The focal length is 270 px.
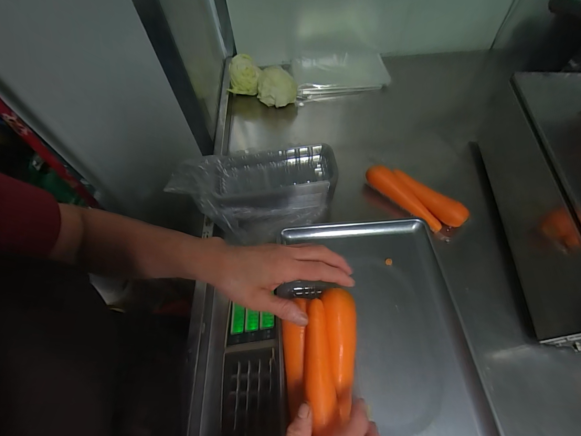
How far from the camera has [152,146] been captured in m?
0.680

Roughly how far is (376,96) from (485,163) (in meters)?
0.355

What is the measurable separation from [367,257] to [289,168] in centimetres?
25.6

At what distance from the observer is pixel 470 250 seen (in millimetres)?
542

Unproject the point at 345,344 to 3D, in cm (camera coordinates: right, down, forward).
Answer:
(6.7, 15.3, 33.0)

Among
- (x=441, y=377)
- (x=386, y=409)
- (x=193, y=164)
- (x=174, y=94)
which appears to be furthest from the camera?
(x=174, y=94)

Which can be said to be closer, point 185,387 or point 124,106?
point 185,387

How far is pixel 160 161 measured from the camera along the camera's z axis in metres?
0.712

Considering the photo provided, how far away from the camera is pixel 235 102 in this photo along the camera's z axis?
874 millimetres

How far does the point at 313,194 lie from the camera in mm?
552

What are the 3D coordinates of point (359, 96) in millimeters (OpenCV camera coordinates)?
(217, -384, 864)

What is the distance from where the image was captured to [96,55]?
0.524m

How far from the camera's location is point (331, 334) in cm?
32.3

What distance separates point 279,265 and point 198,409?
0.306m

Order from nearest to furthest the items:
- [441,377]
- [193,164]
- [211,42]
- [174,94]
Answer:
[441,377]
[193,164]
[174,94]
[211,42]

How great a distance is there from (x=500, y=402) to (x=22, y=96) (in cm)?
102.2

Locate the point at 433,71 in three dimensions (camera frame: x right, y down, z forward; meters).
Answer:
(0.468, -0.481, 0.895)

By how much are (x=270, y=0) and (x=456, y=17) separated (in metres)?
0.770

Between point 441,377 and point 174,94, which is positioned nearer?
point 441,377

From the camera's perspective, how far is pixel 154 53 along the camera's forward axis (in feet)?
1.703

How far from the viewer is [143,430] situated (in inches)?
11.42

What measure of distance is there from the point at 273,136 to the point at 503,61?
2.677 ft

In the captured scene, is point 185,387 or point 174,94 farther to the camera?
point 174,94
